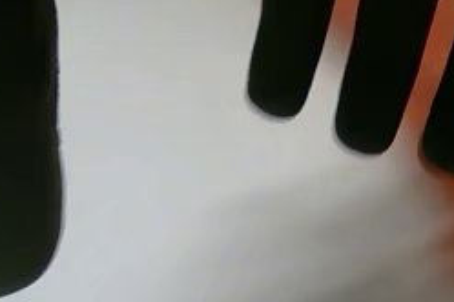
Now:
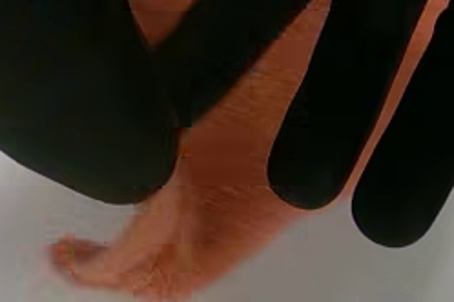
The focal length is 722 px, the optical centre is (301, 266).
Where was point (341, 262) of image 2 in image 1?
out of view
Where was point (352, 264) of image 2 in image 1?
out of view
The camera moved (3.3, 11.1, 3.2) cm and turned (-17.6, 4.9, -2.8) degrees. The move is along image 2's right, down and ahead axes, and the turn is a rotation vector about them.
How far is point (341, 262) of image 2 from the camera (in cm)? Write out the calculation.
Match in image 1: out of view, so can't triangulate
Depth ≈ 23.5 cm
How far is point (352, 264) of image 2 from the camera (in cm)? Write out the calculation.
Match in image 1: out of view, so can't triangulate
Depth ≈ 23.6 cm
